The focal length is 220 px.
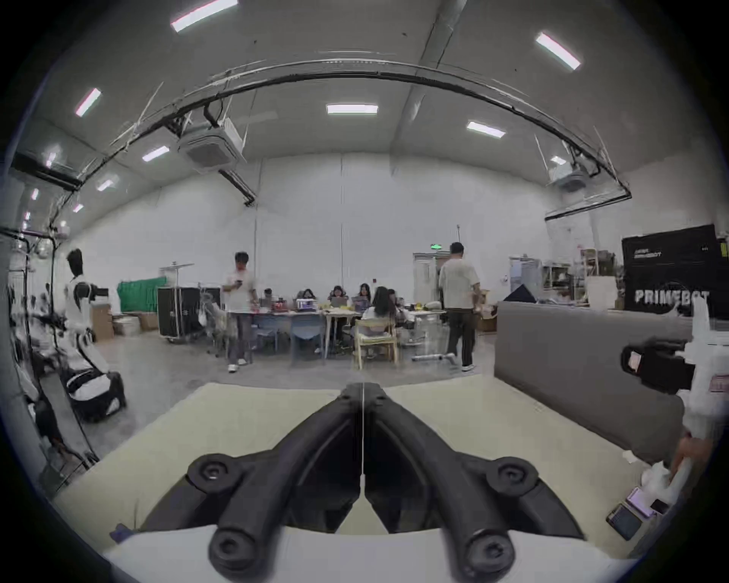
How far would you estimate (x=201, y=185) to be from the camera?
224.10 inches

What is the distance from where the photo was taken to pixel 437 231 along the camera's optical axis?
6.433 metres

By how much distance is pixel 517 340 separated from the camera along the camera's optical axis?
1082 millimetres

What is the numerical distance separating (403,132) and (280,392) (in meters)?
5.842

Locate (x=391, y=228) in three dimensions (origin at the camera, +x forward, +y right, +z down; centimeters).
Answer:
(628.9, 79.9, -193.5)

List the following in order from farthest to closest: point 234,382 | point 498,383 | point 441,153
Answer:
point 441,153
point 234,382
point 498,383

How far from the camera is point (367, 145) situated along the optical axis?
5.797 metres

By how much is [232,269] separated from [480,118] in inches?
333.98

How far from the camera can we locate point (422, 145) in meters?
5.739

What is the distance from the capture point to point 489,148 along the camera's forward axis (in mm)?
5363

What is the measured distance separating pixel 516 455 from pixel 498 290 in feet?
24.432

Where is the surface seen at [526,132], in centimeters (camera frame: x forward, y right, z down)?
(405.3, 481.0, -478.6)

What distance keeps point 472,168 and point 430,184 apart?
2.077m

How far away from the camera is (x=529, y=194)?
677.2 cm

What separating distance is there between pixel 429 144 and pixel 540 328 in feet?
22.501

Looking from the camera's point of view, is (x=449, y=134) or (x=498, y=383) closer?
(x=498, y=383)

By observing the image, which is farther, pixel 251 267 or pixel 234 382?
pixel 251 267

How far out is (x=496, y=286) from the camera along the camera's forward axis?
21.887 ft

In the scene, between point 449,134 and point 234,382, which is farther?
point 449,134

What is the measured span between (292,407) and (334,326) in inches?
131.90

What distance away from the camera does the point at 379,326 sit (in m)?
3.119

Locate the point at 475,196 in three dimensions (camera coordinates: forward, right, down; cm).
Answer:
(654.2, 389.1, -339.0)

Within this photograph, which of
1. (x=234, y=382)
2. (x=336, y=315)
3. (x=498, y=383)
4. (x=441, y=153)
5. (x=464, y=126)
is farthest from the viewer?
(x=441, y=153)
